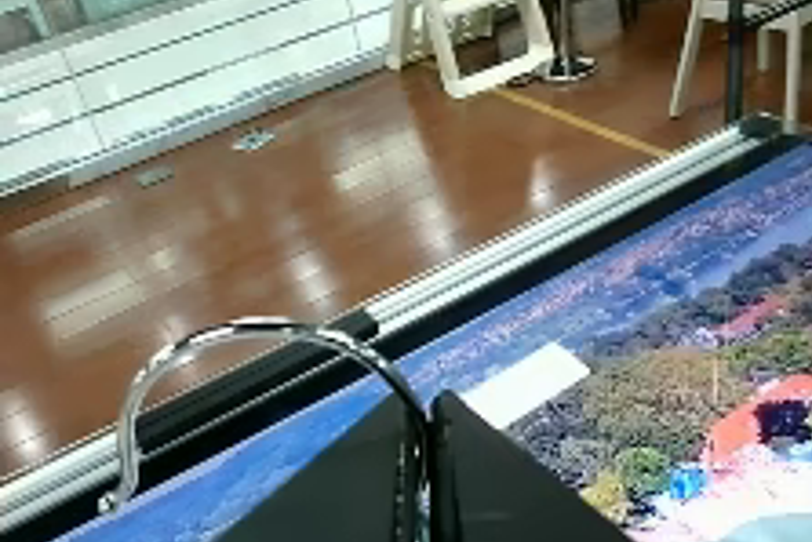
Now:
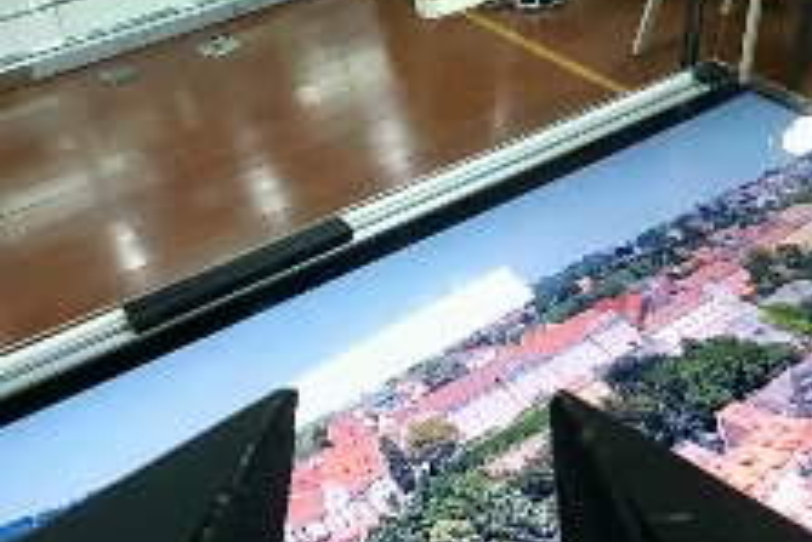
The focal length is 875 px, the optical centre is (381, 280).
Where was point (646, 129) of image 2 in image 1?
[695, 190]
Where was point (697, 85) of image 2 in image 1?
[745, 140]
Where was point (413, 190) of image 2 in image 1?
[444, 274]
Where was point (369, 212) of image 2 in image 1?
[397, 301]
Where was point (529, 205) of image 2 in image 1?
[576, 279]
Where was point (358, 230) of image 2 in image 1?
[385, 322]
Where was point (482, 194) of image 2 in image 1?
[519, 273]
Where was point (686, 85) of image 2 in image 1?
[733, 141]
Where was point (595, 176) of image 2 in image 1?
[645, 243]
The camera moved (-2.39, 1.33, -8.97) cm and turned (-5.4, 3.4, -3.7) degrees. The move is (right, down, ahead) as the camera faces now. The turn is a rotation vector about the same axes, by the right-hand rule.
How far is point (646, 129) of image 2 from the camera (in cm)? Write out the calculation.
Match in image 1: (695, 190)
Lens distortion: small
With the camera's turn undone = (695, 190) rotated by (5.4, -3.4, 3.7) degrees = (649, 127)
Shift in x = 649 − 646 = 3 px, too small to triangulate
Depth by eye ≈ 118.5 cm
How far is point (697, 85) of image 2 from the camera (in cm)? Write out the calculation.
Match in image 1: (745, 140)
Lens distortion: small
With the camera's turn undone = (745, 140) rotated by (5.4, -3.4, 3.7) degrees = (702, 80)
Shift in x = 702 − 697 = 5 px, too small to triangulate
Depth by eye ≈ 122.8 cm
